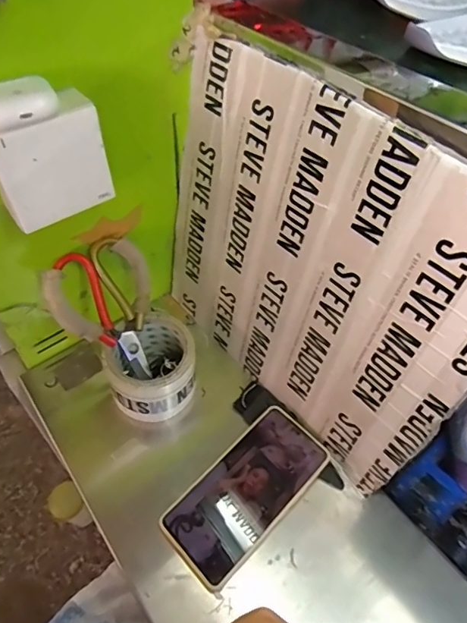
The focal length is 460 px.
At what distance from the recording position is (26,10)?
296 mm

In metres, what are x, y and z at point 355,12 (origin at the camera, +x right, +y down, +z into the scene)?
(0.118, -0.288, 0.432)

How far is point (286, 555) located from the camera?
0.446m

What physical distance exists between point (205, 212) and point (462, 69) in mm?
261

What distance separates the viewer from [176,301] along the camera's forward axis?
0.630m

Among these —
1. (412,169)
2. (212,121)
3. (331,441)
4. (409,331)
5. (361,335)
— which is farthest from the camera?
(331,441)

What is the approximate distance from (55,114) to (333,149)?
8.15 inches

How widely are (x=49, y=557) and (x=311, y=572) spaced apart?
89.4 centimetres

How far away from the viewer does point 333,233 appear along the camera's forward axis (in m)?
0.367

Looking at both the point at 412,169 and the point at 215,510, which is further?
the point at 215,510

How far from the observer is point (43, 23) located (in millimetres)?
313

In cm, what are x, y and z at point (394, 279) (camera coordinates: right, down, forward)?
(11.6, -2.4, 33.9)

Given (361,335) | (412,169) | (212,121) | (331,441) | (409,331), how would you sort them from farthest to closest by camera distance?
(331,441) > (212,121) > (361,335) > (409,331) > (412,169)

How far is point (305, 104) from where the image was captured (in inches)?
13.36

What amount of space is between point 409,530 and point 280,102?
0.407 meters

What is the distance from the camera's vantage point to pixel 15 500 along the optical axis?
1179mm

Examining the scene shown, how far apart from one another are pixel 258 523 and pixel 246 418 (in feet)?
0.361

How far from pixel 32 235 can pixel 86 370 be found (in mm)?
174

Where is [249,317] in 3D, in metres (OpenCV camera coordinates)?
(0.016, 0.005, 0.508)

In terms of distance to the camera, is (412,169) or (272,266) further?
(272,266)

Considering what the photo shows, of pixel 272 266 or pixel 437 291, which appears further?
pixel 272 266

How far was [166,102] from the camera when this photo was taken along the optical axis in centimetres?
43.1

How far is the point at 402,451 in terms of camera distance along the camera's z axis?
41.2cm
